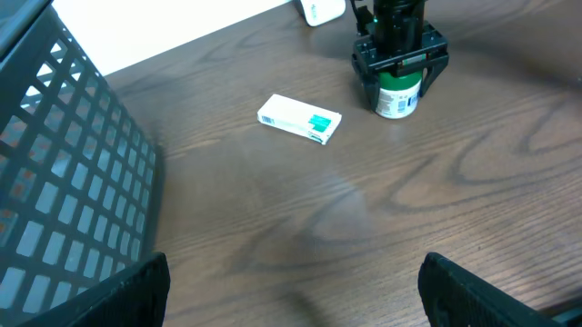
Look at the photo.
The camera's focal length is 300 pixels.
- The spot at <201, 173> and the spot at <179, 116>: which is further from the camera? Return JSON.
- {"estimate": "spot at <179, 116>"}
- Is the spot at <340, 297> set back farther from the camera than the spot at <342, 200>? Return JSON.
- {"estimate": false}
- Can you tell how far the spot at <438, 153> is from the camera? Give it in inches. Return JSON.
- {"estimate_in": 16.0}
